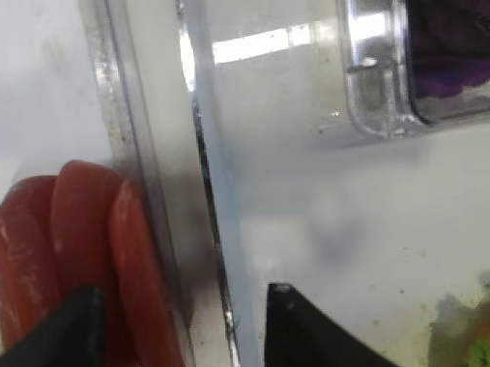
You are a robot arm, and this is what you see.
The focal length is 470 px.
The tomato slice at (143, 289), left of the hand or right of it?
left
